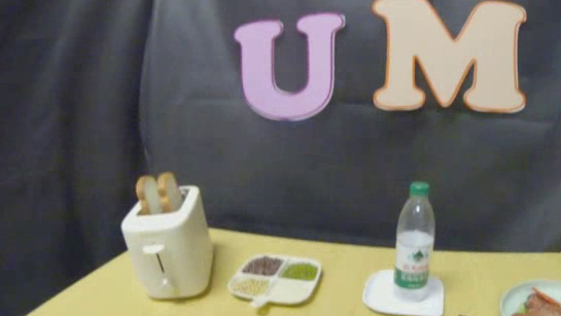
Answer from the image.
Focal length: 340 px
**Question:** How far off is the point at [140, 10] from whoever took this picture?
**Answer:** Its depth is about 89.3 cm.

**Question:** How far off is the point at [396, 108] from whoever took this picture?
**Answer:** Its depth is about 63.4 cm.

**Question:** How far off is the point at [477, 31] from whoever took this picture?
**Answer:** Its depth is about 52.7 cm.

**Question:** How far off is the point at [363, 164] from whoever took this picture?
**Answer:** Its depth is about 69.1 cm.

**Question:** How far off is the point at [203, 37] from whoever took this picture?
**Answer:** Its depth is about 80.7 cm.

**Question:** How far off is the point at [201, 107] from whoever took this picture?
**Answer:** Its depth is about 85.1 cm.

